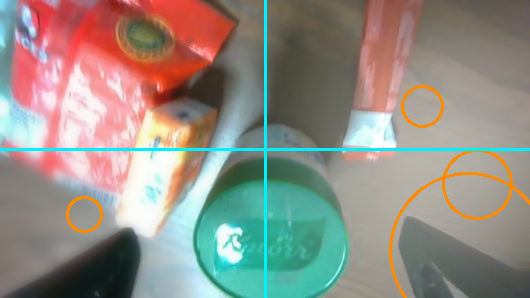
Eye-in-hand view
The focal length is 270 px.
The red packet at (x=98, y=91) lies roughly 0.12 meters from the fingertips.
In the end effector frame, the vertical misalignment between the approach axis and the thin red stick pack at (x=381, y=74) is 0.05 meters up.
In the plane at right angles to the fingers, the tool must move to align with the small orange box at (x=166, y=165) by 0.05 meters left and 0.00 meters up.
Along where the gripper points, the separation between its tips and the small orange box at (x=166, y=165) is 0.05 meters.
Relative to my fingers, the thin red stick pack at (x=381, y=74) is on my right.
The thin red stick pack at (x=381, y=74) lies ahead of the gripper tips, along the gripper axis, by 0.09 meters.
